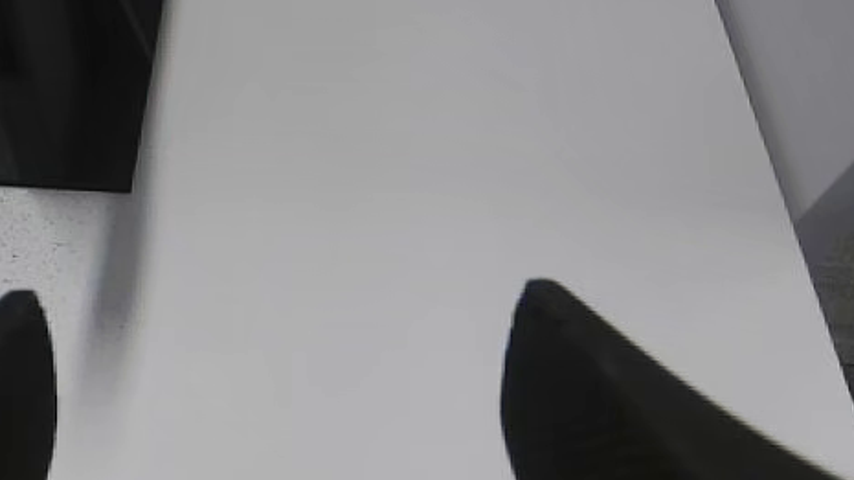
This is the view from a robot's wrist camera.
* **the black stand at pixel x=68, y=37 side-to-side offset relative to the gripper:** 0.090 meters to the left.
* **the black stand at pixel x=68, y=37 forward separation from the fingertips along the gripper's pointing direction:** 0.286 meters.
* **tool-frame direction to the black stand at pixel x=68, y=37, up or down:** Down.
